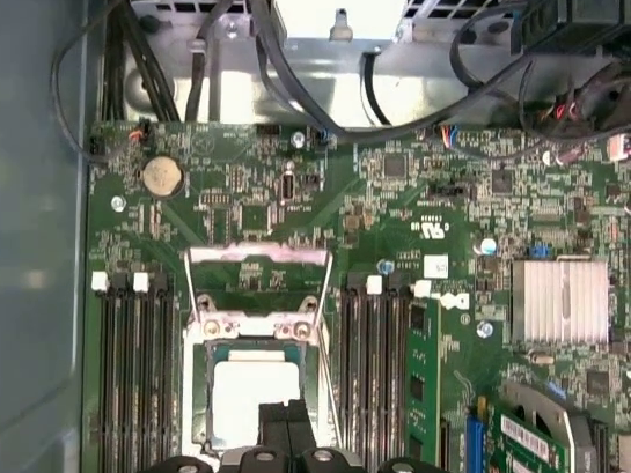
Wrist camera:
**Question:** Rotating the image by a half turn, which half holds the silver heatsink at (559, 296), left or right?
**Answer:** left

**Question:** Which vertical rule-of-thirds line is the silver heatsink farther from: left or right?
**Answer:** left

